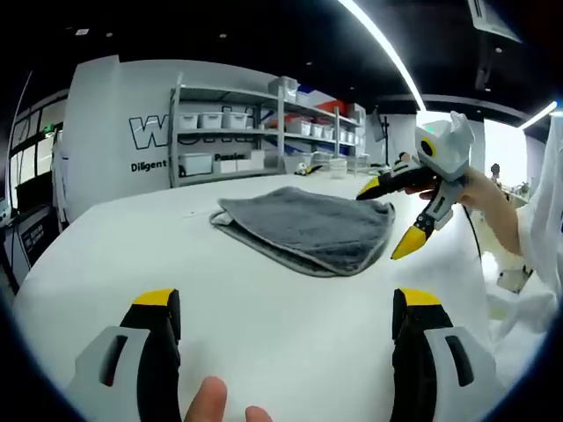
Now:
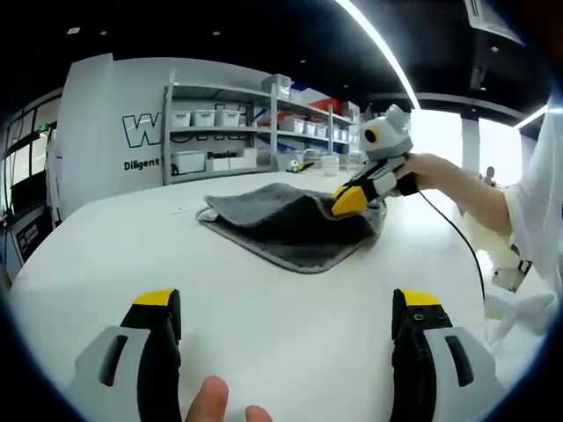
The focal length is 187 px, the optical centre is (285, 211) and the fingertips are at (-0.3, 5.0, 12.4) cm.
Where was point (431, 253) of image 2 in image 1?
[437, 256]
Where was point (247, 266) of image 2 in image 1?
[256, 269]
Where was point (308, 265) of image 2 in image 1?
[319, 268]
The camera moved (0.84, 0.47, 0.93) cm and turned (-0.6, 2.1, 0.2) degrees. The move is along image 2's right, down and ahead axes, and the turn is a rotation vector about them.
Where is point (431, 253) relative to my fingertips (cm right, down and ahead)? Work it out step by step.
Same point in image 1: (437, 256)
Lens distortion: too large to triangulate
Estimated depth ≈ 21.6 cm
Right of the camera ≈ 22.4 cm
Down from the camera ≈ 6.5 cm
Offset = (right, down, depth) - fingertips = (22.4, 6.5, 21.6) - (-0.3, 5.0, 12.4) = (22.7, 1.5, 9.2) cm
Between the fingers? no
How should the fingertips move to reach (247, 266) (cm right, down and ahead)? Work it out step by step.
Same point in image 1: (256, 269)
Lens distortion: small
Corrected for the turn = (256, 269) rotated by (0.6, -2.1, -0.2) degrees = (249, 267)
Shift in x = 249 - 247 = 2 px, too small to triangulate
Estimated depth ≈ 21.1 cm
Right of the camera ≈ -4.4 cm
Down from the camera ≈ 6.6 cm
Offset = (right, down, depth) - fingertips = (-4.4, 6.6, 21.1) - (-0.3, 5.0, 12.4) = (-4.1, 1.6, 8.7) cm
Between the fingers? no
